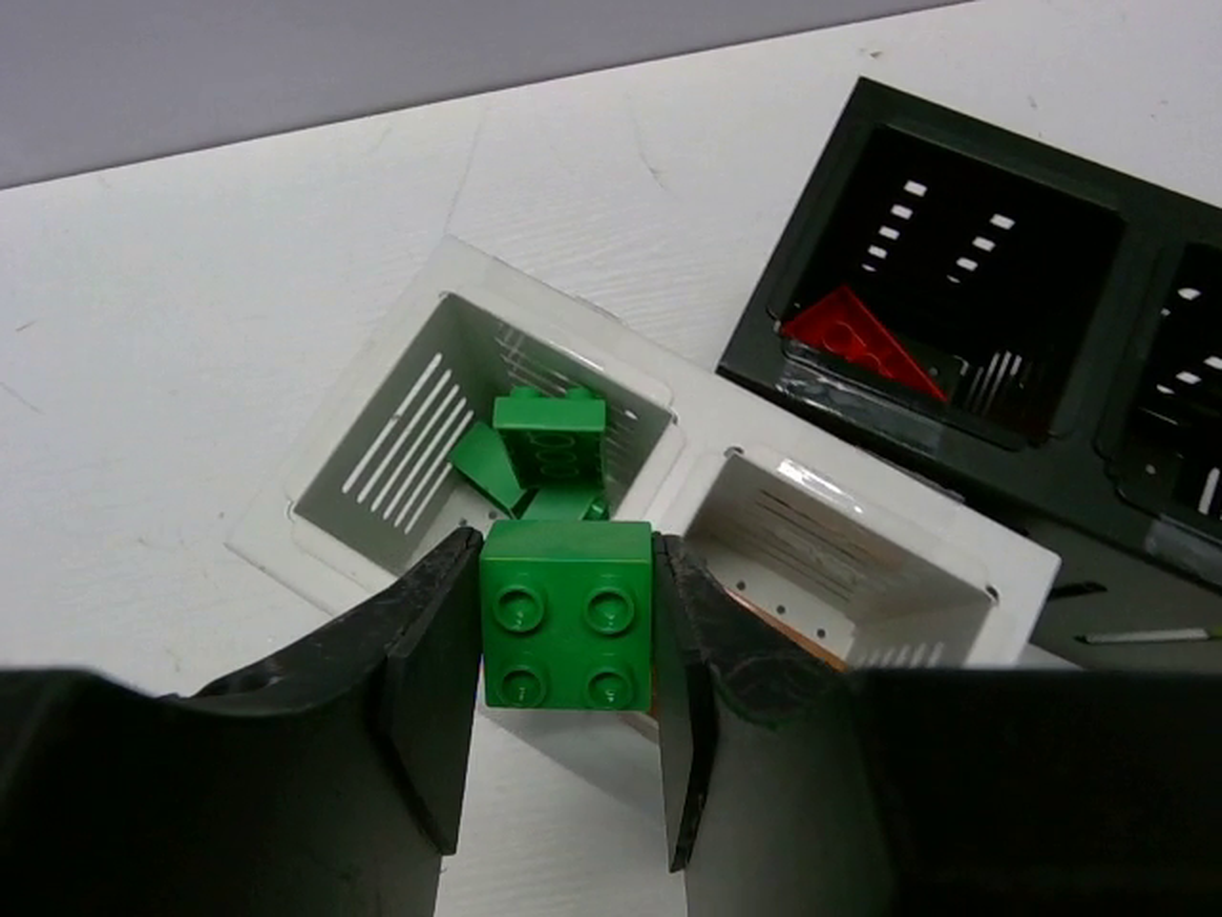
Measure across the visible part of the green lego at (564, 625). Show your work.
True span ≈ 3.5 cm
Opposite edges: (563, 707), (566, 522)
Span in pixels = √((566 − 563)² + (707 − 522)²) = 185 px
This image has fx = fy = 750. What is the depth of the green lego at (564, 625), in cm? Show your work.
Distance from the camera = focal length × true span ÷ span in pixels = 750 × 3.5 ÷ 185 = 14.2 cm
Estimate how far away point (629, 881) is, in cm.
28.7
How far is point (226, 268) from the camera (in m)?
0.367
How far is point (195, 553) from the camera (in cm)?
32.9
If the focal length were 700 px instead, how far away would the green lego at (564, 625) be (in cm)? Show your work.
Distance from the camera = focal length × true span ÷ span in pixels = 700 × 3.5 ÷ 185 = 13.2 cm
